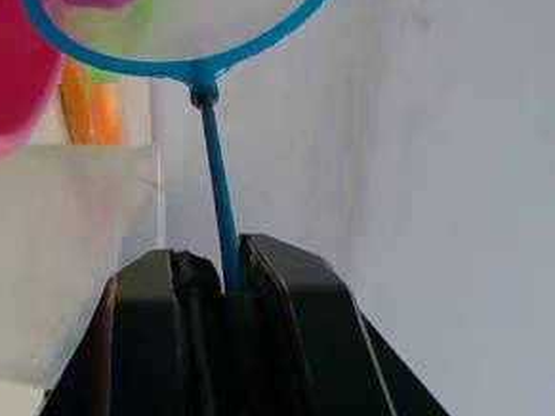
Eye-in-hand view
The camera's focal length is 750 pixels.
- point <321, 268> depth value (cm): 8.0
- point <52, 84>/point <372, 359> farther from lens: point <52, 84>
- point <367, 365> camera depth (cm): 6.8
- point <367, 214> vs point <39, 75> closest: point <39, 75>
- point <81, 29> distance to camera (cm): 16.8
